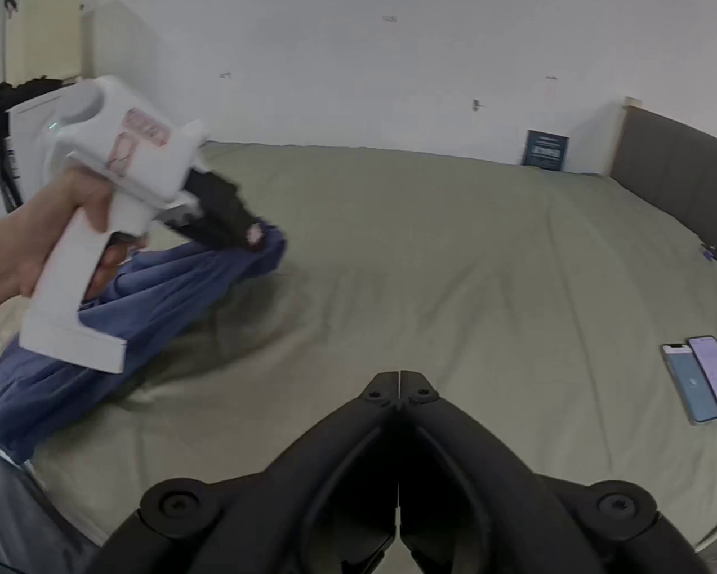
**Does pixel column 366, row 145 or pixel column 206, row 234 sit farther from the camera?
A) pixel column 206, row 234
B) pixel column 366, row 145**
B

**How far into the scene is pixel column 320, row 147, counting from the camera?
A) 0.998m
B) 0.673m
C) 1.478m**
A

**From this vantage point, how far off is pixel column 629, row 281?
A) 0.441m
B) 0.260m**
A

